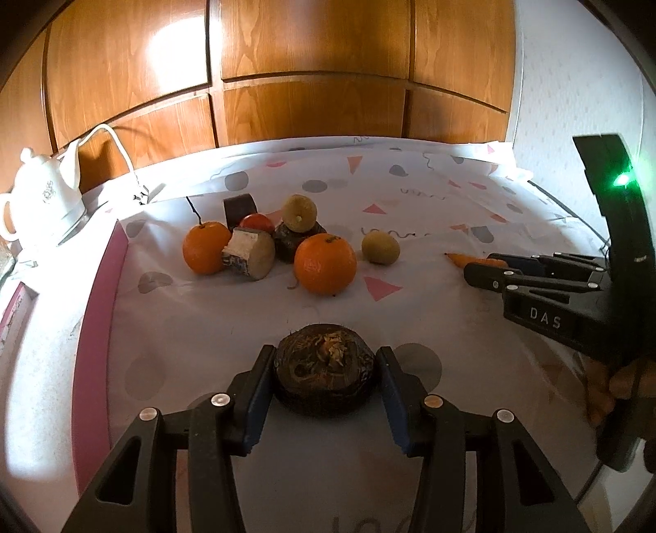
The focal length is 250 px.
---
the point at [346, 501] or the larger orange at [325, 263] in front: point at [346, 501]
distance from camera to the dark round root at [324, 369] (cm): 9.7
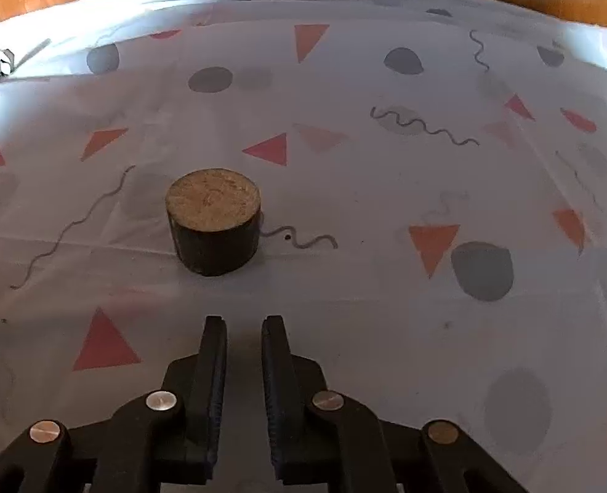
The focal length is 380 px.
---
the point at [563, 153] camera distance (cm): 20.3
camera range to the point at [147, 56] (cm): 24.2
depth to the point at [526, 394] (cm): 11.6
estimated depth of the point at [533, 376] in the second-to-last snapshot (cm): 10.9
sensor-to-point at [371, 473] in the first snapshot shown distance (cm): 8.2
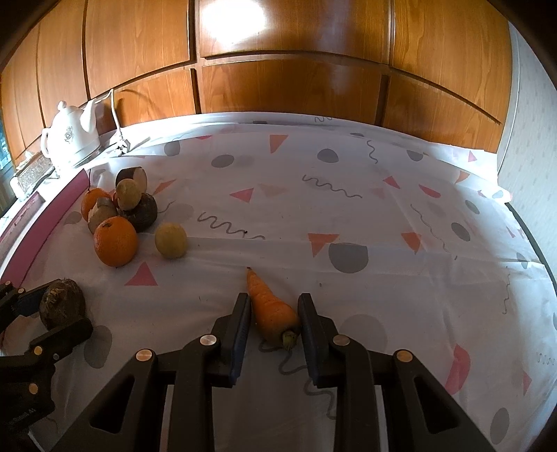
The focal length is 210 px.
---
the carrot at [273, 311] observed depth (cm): 10.4
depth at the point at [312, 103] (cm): 35.6
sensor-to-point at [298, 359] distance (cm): 10.1
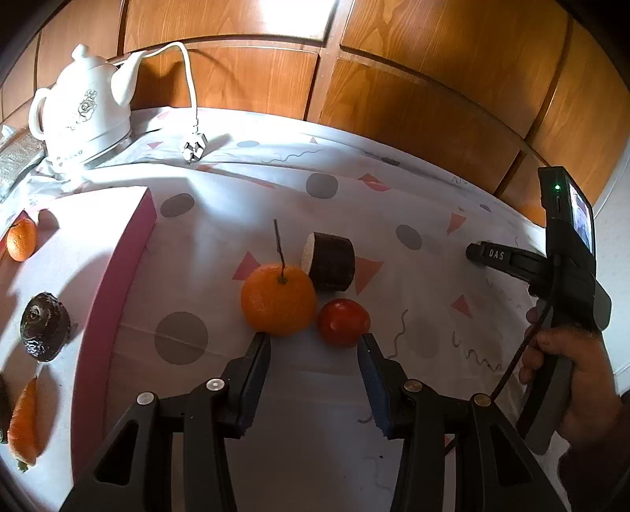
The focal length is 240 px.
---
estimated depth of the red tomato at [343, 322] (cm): 12.7
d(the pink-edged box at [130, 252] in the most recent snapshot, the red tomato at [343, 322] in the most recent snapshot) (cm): 13.7
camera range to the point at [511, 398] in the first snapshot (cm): 10.1
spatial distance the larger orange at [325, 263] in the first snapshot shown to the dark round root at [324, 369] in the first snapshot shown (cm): 6.6
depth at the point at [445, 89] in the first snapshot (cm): 40.3
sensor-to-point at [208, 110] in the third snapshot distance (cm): 38.8
